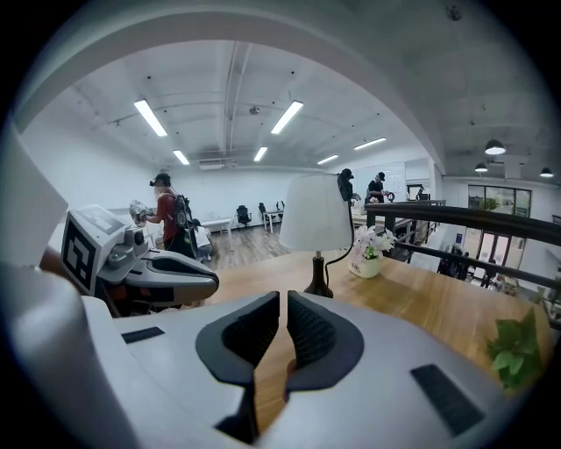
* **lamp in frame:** yes
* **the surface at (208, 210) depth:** 17.9 ft
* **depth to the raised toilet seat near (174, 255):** raised toilet seat not visible
